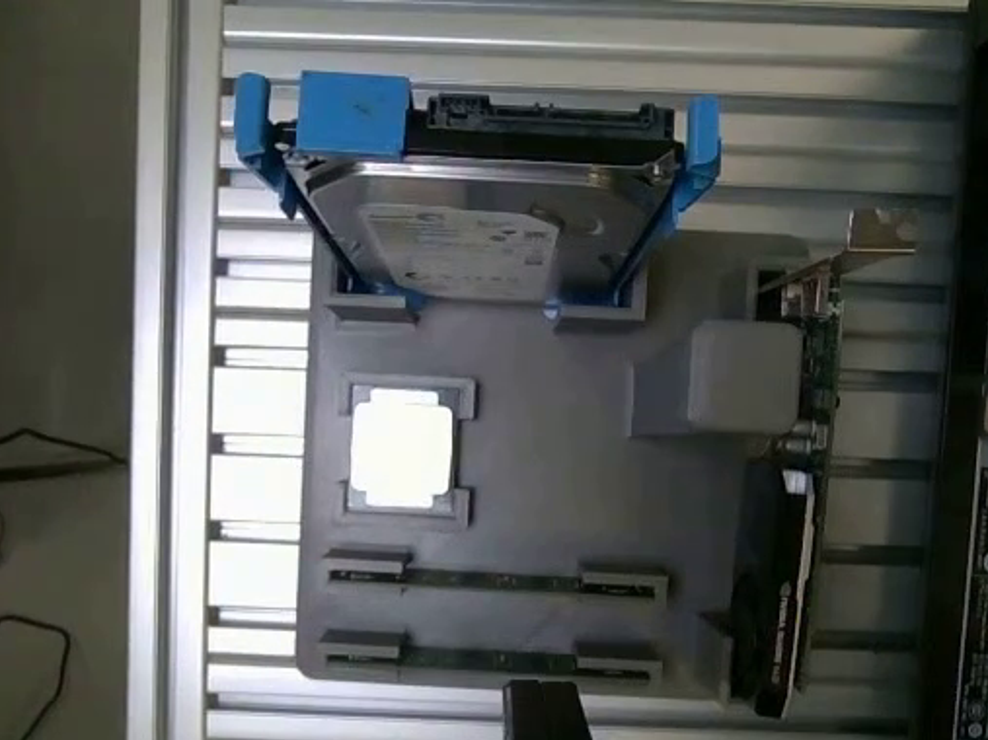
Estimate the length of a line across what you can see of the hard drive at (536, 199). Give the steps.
Physical size: about 11.3 cm
Endpoints: (265, 181), (685, 209)
Size in the image = sqrt((685 - 265)^2 + (209 - 181)^2) = 421 px
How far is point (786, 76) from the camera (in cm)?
33.3
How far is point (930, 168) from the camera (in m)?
0.333
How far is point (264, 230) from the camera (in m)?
0.344
